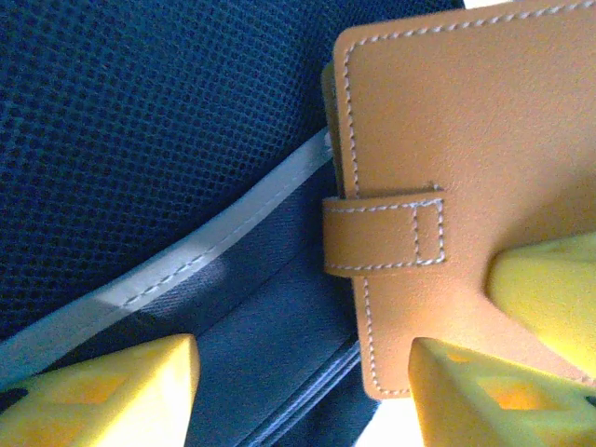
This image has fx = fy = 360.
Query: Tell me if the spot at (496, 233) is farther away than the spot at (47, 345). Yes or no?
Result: yes
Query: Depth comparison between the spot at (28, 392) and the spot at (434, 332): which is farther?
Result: When the spot at (28, 392) and the spot at (434, 332) are compared by camera distance, the farther is the spot at (434, 332).
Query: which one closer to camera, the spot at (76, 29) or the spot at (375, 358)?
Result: In the depth comparison of the spot at (76, 29) and the spot at (375, 358), the closer one is the spot at (76, 29).
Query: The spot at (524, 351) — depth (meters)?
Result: The camera sees the spot at (524, 351) at a depth of 0.103 m.
